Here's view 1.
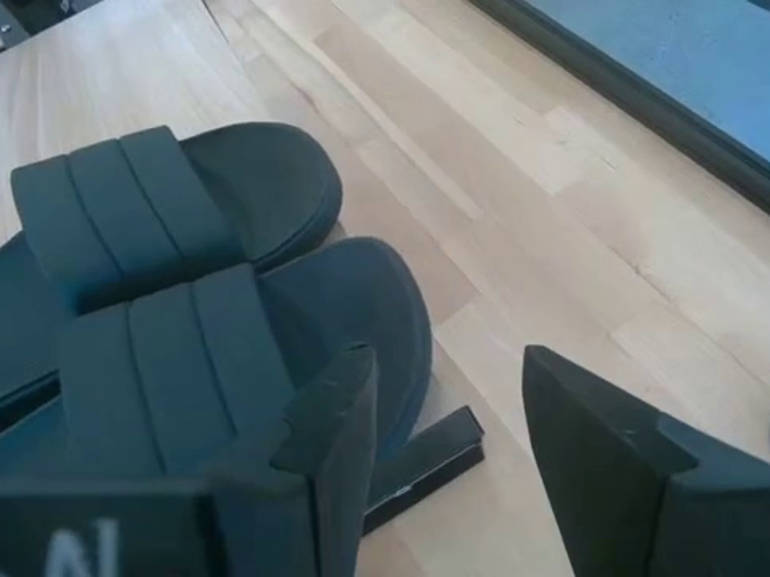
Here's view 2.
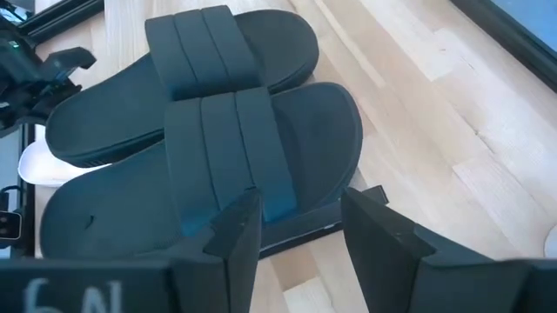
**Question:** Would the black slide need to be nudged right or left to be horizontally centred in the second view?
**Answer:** right

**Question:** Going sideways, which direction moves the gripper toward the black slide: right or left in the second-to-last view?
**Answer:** left

